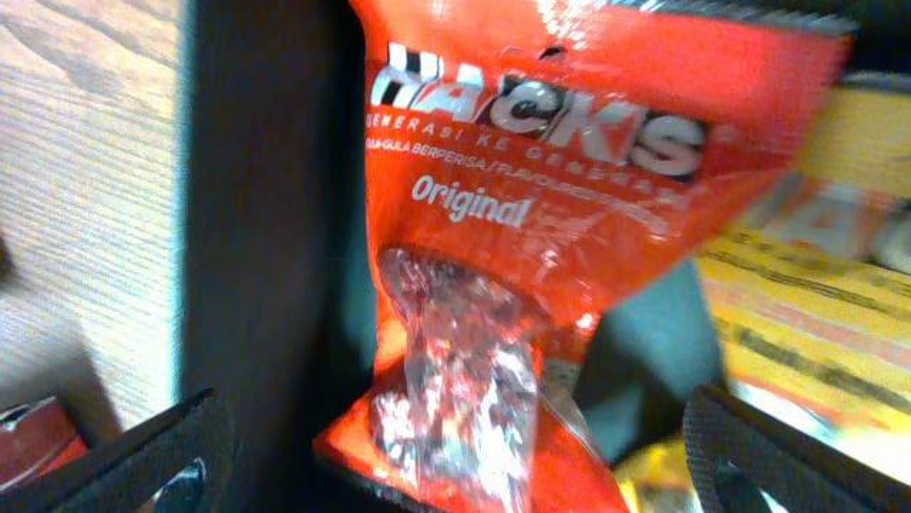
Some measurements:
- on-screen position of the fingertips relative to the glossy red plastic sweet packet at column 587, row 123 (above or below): below
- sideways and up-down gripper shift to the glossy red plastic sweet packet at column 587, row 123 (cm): right: 4.0, up: 5.0
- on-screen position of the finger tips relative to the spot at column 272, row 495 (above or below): above
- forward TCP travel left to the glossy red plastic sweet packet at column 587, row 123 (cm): 7.0
